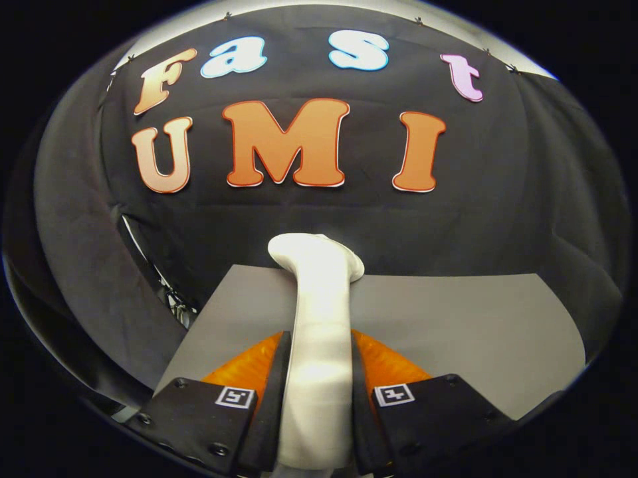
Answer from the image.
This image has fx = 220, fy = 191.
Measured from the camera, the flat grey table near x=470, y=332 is twenty-one centimetres away.
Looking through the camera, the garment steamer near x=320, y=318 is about twelve centimetres away.
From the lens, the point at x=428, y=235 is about seventy-five centimetres away.
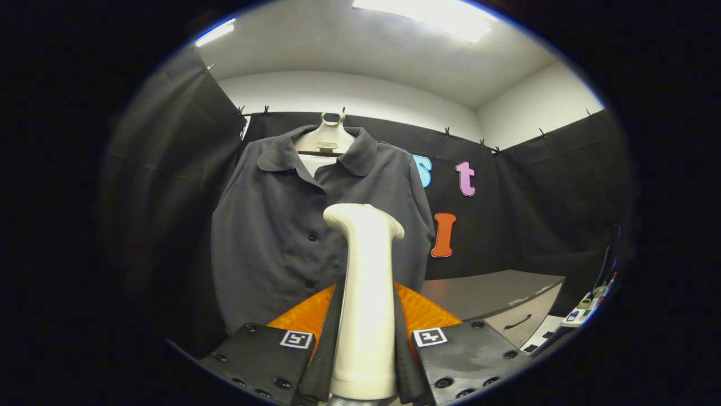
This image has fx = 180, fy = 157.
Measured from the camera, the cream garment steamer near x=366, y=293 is ten centimetres away.
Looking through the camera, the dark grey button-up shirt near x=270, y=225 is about thirty centimetres away.
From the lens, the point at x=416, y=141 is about one hundred eighteen centimetres away.
